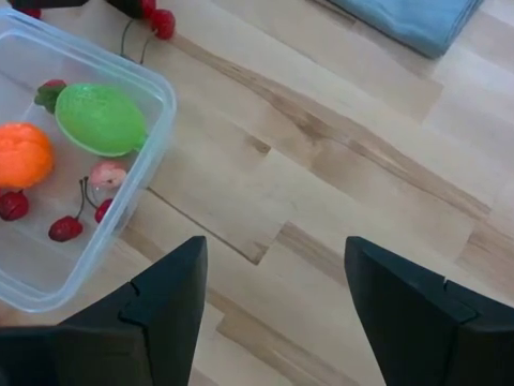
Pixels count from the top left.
### If I crop a thin strip at a time from the right side, which of the cherry at pixel x=14, y=205 or the green ball at pixel x=102, y=122 stays in the picture longer?
the cherry

### To switch this shot from landscape to portrait, suppose you rotate it a quarter turn to the right, clockwise. Would the orange ball at pixel x=14, y=159 then sit below or above the green ball at pixel x=102, y=122?
above

### Relative to the cherry at pixel x=14, y=205, is steering to the right a move away from or toward it?
away from

### Sweeping left in the camera image, does the gripper travel away from or toward the orange ball at pixel x=14, y=159?
toward

